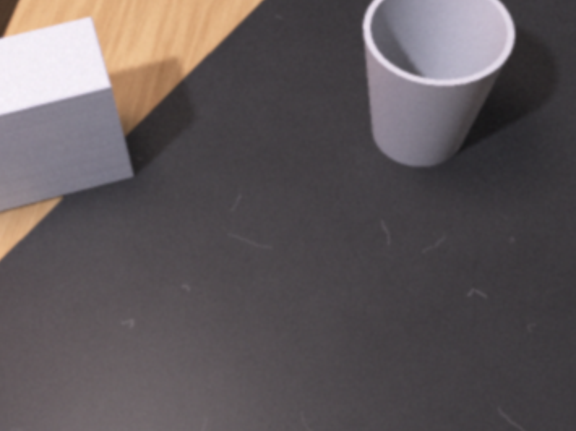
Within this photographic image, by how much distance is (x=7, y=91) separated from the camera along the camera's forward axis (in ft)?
1.37

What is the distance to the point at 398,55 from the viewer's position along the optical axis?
48.4cm

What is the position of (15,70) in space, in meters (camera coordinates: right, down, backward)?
(-0.131, -0.070, -0.426)

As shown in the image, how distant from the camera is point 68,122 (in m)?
0.43

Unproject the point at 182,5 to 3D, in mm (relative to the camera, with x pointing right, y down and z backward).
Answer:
(-66, -130, -557)

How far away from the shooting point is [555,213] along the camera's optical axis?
47.2cm

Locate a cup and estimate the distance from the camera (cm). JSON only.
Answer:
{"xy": [432, 47], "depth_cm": 48.4}

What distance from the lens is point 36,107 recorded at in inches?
16.39

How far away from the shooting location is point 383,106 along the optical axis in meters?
0.45

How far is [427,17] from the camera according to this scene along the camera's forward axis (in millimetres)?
469

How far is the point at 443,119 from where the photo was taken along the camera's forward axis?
17.49 inches
